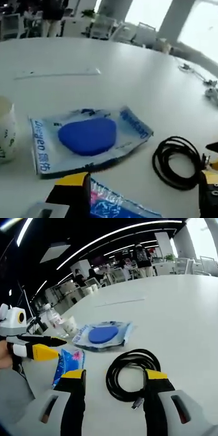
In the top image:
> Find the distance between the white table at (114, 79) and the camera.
45.6 cm.
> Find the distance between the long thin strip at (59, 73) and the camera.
41.3 cm.
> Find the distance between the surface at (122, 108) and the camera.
30.8 cm.
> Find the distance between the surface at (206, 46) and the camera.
176.3 cm.
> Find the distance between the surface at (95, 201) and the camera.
15.4 cm.
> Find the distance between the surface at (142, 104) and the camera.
36.9 cm.
